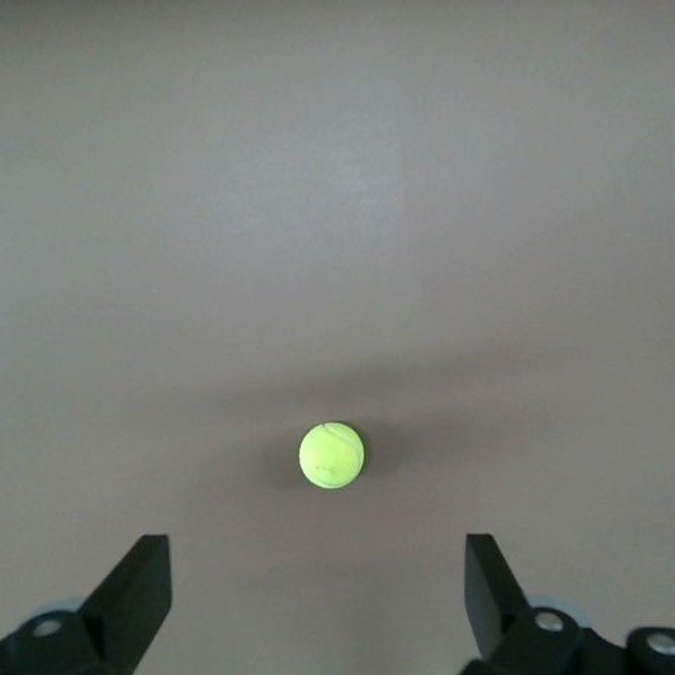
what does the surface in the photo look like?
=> it's a plain, smooth greyish surface with some soft shadows on it.
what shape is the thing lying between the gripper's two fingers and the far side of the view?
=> it's round, like a sphere.
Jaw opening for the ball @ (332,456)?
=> approximately 6.6 cm
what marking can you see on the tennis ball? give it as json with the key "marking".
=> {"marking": "curved seam line"}
